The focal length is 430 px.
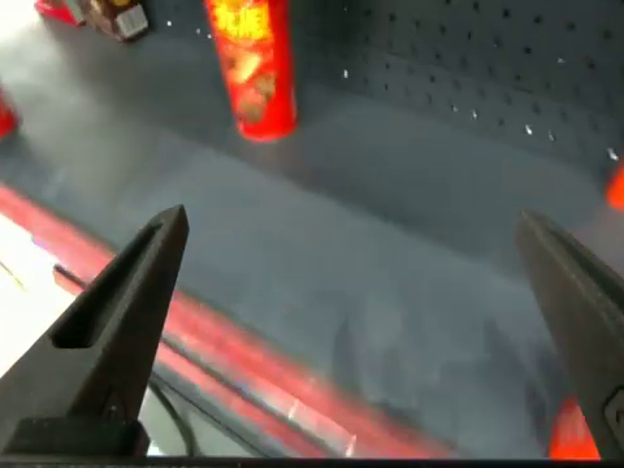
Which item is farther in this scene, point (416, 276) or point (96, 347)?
point (416, 276)

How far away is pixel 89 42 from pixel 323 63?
294 millimetres

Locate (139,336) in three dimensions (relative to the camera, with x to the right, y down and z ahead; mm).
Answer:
(-36, 22, 90)

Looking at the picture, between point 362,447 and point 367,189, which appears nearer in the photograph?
point 362,447

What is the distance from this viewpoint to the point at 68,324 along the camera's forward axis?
81 millimetres

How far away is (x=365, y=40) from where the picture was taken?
39.8 centimetres

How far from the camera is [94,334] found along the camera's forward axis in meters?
0.085

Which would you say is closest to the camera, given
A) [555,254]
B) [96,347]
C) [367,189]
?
[96,347]

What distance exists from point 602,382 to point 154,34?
55.6 centimetres

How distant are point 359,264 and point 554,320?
0.217 metres

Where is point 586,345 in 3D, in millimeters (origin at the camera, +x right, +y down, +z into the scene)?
(58, 24, 88)

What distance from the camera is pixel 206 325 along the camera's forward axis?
0.985ft

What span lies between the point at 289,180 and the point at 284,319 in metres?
0.125

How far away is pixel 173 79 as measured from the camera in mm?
451

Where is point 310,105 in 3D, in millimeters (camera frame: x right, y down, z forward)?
(-2, -125, 415)

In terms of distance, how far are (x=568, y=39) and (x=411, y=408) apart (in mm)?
294

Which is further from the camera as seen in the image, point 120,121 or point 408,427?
point 120,121

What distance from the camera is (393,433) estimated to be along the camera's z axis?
252 millimetres

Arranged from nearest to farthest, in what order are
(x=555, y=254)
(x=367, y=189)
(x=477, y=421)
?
(x=555, y=254) < (x=477, y=421) < (x=367, y=189)

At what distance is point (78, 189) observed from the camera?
0.380m

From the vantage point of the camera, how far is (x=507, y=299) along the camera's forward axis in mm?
292

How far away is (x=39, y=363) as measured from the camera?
7.2 cm

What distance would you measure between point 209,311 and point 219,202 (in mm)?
97
